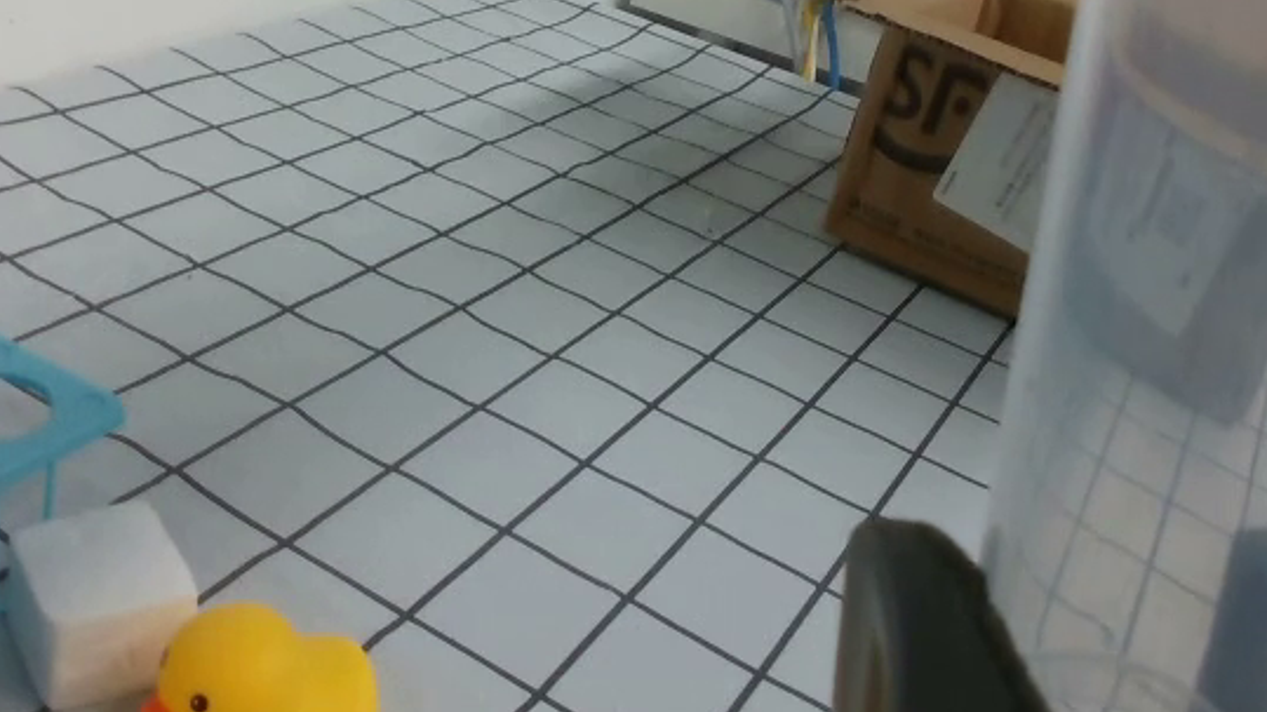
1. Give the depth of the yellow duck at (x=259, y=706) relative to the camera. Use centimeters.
Maybe 27.8 centimeters.
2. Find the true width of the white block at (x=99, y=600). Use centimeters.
Roughly 4.2 centimeters.
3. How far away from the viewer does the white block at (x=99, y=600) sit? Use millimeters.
Around 303 millimeters.
